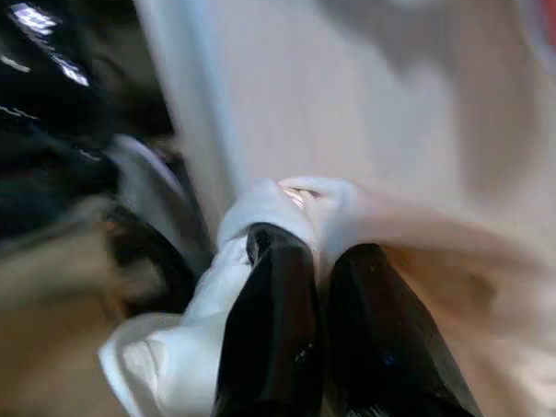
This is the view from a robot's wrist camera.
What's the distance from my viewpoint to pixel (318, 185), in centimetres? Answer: 10.3 centimetres
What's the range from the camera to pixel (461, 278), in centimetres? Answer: 9.4 centimetres
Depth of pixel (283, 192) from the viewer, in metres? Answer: 0.100 metres
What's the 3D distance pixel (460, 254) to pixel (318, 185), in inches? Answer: 1.6 inches
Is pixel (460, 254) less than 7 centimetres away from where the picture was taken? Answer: No
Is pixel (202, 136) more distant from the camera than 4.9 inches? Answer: Yes
